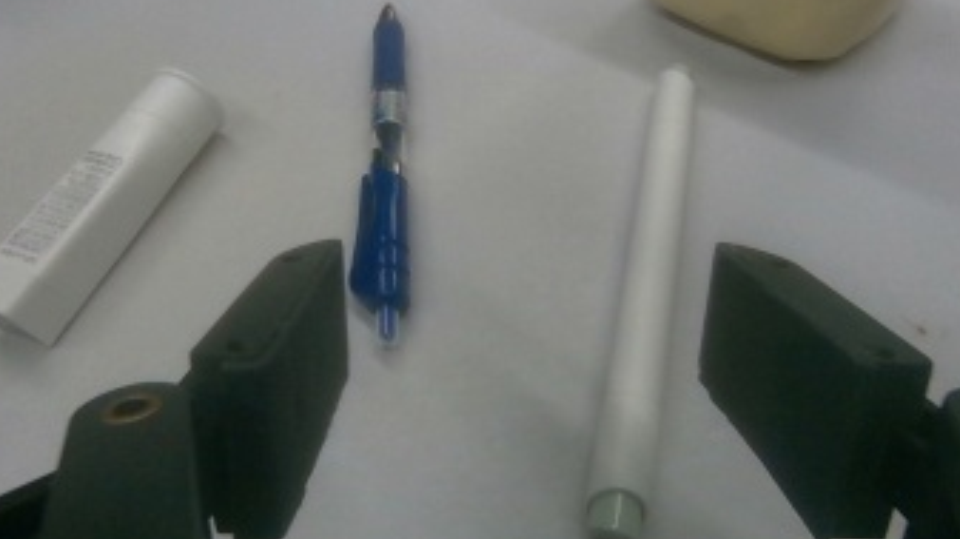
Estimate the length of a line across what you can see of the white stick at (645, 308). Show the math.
Real size ≈ 1.3 cm
Endpoints: (618, 304), (671, 312)
Size in pixels = √((671 - 618)² + (312 - 304)²) = 54 px
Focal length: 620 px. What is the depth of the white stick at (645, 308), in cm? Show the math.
Depth = focal length × real size / size in pixels = 620 × 1.3 / 54 = 14.9 cm
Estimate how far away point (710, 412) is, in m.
0.144
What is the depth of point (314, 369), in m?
0.082
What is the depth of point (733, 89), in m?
0.208
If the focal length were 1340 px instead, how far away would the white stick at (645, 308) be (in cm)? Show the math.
Depth = focal length × real size / size in pixels = 1340 × 1.3 / 54 = 32.3 cm
